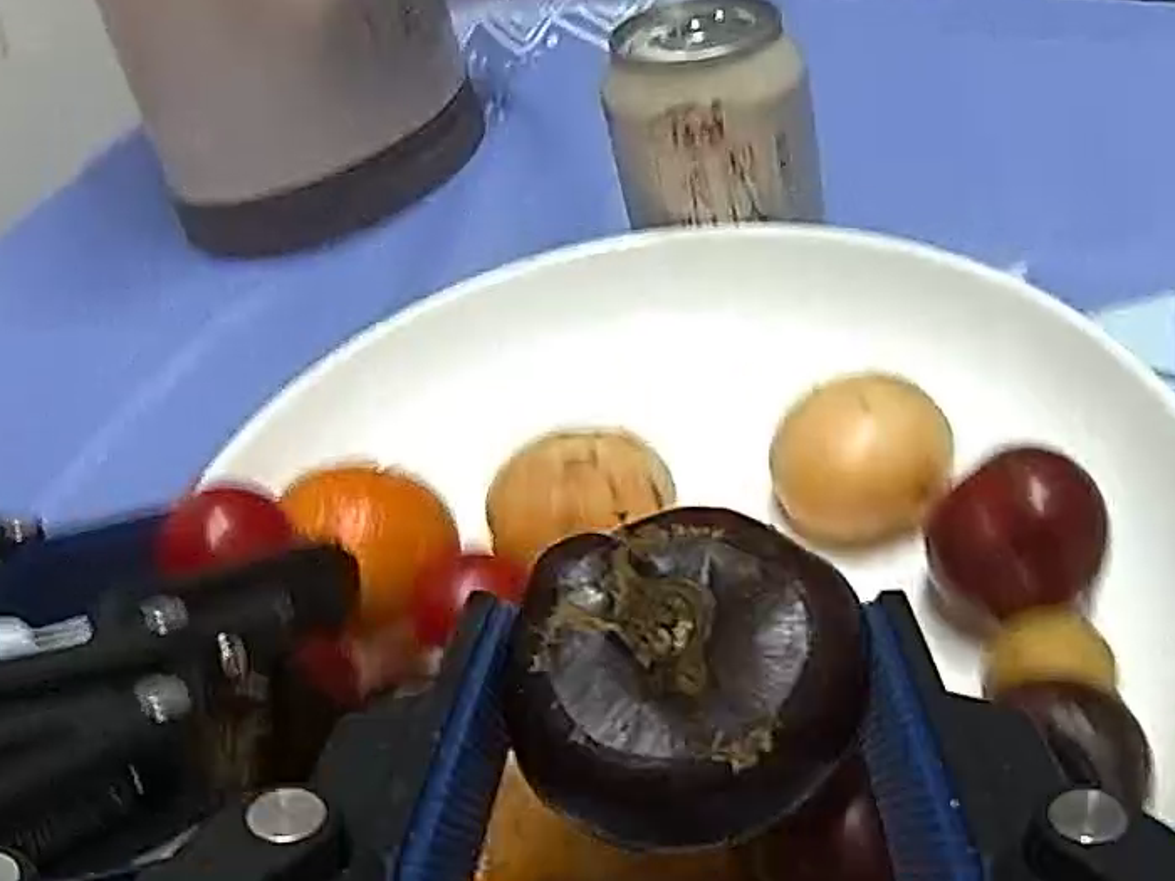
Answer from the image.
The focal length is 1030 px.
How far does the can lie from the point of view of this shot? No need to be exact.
About 29 cm.
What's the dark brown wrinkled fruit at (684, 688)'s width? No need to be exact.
About 4 cm.
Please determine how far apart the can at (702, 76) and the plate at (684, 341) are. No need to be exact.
About 8 cm.
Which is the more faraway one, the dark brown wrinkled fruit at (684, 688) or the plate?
The plate.
